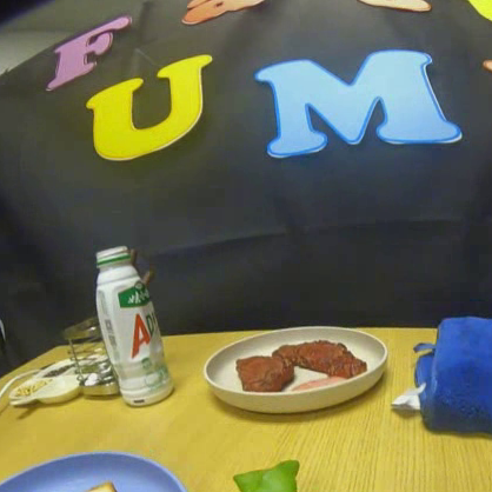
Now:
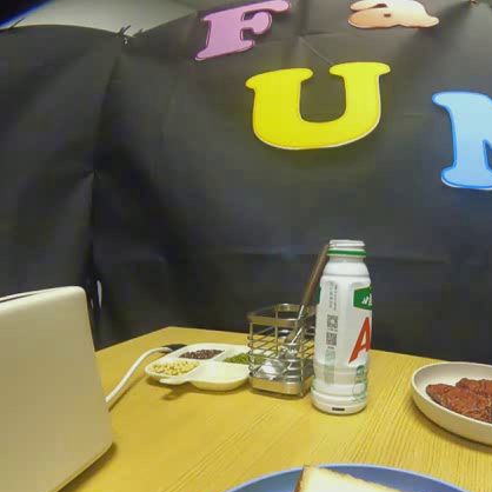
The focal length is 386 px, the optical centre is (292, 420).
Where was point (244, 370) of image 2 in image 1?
[75, 380]
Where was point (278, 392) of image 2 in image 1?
[101, 394]
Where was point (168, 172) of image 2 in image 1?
[31, 204]
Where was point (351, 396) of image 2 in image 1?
[146, 387]
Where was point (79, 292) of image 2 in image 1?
out of view
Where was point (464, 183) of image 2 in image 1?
[290, 150]
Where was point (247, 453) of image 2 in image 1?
[55, 454]
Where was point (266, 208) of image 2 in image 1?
[112, 220]
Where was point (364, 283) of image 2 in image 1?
[128, 283]
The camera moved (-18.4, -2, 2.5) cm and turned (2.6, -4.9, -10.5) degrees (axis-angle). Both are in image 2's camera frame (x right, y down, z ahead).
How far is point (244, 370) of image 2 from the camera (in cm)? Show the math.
Same point in image 1: (75, 380)
Lens distortion: too large to triangulate
Depth ≈ 50.1 cm
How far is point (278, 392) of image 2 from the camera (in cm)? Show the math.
Same point in image 1: (101, 394)
Lens distortion: too large to triangulate
Depth ≈ 46.5 cm
